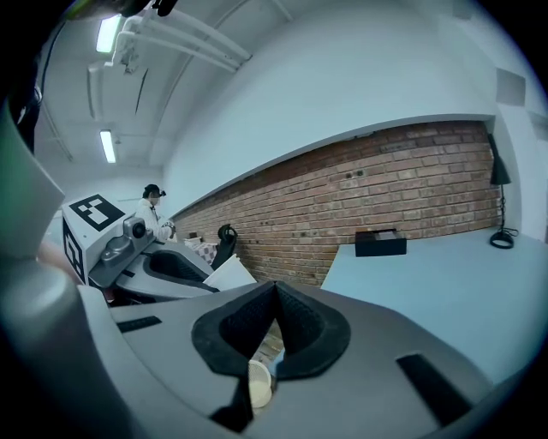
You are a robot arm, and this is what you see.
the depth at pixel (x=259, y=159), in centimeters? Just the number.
95.9
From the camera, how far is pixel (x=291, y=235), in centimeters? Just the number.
104.3
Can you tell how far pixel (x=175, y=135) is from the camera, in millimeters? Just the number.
2208
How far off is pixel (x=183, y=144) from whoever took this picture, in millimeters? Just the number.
1917
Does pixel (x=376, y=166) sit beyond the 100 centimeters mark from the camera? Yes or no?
No.
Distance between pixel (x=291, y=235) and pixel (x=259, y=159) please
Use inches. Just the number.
26.1
